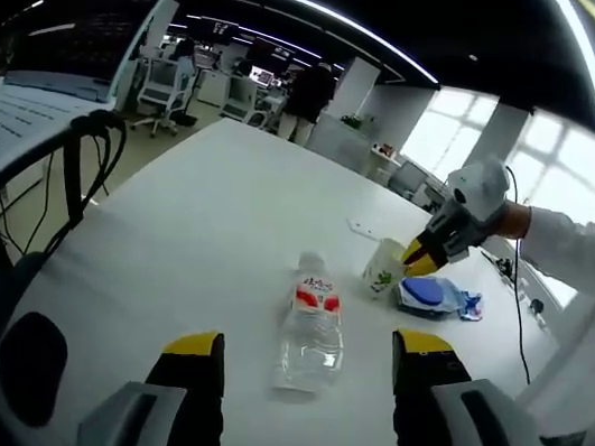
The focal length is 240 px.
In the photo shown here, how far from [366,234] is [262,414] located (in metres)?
0.465

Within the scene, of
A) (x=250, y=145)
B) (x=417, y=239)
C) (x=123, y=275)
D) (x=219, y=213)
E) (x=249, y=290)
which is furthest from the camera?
(x=250, y=145)

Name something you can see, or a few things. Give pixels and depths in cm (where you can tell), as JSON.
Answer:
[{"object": "cup", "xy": [382, 268], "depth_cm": 32.7}, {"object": "blue packet", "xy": [427, 291], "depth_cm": 40.9}, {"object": "white table", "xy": [201, 223], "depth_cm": 32.0}, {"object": "clear plastic bottle", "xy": [309, 328]}]

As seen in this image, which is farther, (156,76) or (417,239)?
(156,76)

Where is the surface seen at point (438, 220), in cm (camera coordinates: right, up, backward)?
(20.6, 0.6, -30.2)

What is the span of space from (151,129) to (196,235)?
2.913 m

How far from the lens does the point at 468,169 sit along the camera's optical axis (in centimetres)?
23.2

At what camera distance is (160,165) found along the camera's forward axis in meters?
0.395

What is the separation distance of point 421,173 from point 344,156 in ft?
6.036

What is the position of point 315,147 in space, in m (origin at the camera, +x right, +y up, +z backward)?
(0.125, 0.544, -1.636)

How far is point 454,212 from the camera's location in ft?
0.935

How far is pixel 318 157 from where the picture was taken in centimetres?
100.6

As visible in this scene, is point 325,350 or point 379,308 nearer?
point 325,350

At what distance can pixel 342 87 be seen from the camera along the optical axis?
5104 mm

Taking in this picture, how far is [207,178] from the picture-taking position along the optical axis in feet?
1.423

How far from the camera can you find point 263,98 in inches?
114.69

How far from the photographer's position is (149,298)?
0.628 feet

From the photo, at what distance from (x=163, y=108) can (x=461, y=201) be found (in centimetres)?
283.1
